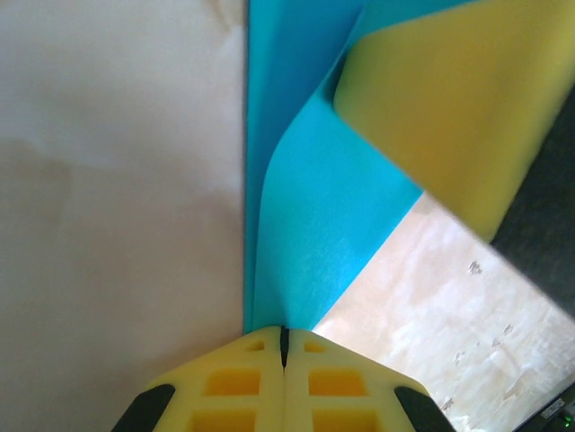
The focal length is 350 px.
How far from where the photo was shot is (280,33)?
6.4 cm

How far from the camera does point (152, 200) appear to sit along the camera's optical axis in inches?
2.47

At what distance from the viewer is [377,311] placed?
11.6 cm

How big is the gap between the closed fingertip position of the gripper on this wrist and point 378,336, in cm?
4.4

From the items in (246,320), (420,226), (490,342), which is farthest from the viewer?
(490,342)

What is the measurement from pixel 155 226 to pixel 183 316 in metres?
0.023

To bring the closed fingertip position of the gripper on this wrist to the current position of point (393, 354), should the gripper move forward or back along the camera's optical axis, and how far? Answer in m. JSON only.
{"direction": "forward", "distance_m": 0.039}

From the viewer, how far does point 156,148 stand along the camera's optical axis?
0.196 ft

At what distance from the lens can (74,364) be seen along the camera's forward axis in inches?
2.63

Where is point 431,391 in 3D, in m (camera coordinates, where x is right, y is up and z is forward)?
(0.072, -0.082, 0.168)

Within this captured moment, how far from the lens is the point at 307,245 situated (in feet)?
0.285

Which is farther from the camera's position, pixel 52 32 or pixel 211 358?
pixel 211 358

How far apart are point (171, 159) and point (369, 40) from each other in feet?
0.138

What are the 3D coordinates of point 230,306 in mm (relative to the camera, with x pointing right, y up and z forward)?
(-12, -20, 82)

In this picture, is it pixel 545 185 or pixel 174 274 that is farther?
pixel 174 274

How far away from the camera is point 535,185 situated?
0.150 ft

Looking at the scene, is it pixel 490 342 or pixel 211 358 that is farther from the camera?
pixel 490 342

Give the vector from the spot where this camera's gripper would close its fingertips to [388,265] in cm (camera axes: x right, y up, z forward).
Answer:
(3.2, 2.0, 1.5)

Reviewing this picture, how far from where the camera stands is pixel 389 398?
0.060 metres

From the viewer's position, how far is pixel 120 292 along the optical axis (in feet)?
0.217

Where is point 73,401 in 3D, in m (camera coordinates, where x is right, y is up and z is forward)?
(-0.042, -0.036, 0.070)

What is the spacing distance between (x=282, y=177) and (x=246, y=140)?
13 mm

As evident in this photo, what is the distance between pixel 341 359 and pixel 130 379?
0.148 feet

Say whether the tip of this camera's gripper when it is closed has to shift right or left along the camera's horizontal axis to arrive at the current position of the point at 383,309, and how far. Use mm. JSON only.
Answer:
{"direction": "right", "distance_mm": 33}

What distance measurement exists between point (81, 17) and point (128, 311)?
5.0 cm

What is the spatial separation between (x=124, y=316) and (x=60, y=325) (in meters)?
0.011

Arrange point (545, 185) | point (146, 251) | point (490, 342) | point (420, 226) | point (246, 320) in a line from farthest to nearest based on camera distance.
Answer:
point (490, 342)
point (420, 226)
point (246, 320)
point (146, 251)
point (545, 185)
